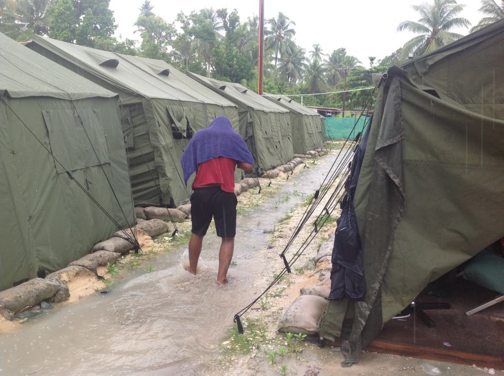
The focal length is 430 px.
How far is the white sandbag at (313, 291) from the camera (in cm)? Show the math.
Endpoints: (300, 289), (329, 293)
Physical size ≈ 28.4 cm
Apparent size = √((329 - 300)² + (293 - 289)²) = 29 px
Distance = focal length · physical size / apparent size = 430 · 28.4 / 29 = 421.1 cm
